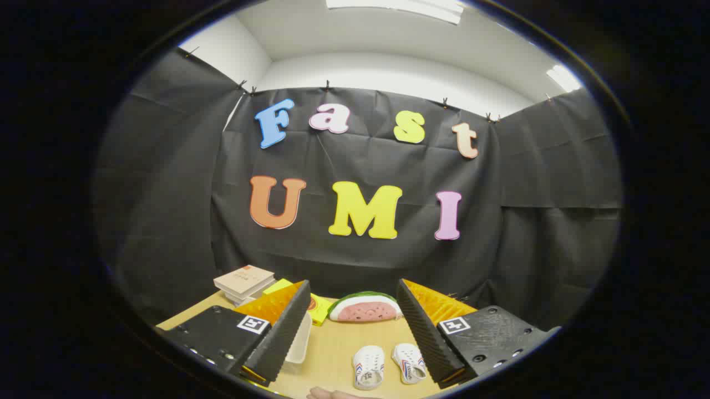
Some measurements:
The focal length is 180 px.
Of the surface at (378, 165) and the watermelon-slice toy @ (364, 307), which one is farther from the camera?
Answer: the surface at (378, 165)
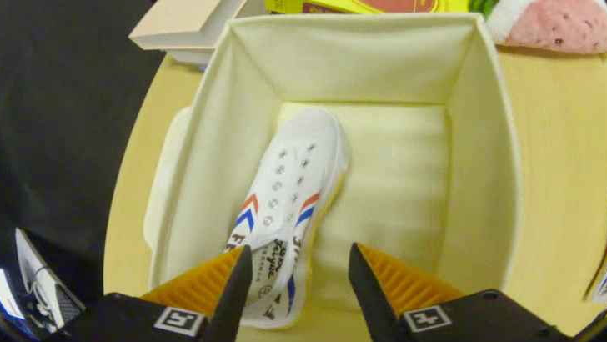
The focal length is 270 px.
Of the surface at (221, 155) and the storage box @ (474, 160), which one is farther from the camera?
Answer: the surface at (221, 155)
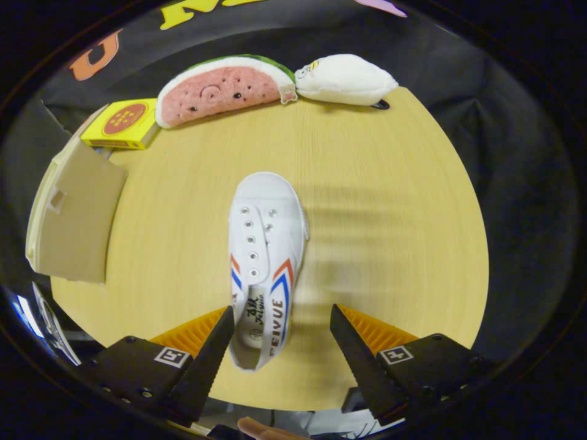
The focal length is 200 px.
Of the watermelon-slice plush @ (222, 88) and the white canvas shoe @ (264, 256), which one is farther from the camera?
Answer: the watermelon-slice plush
